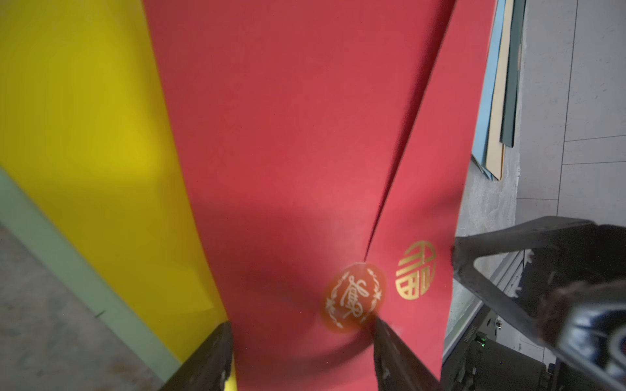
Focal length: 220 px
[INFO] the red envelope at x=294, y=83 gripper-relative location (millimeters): 4 left; 88 up; 22 forward
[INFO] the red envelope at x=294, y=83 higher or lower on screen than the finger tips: higher
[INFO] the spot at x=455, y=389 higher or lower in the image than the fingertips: lower
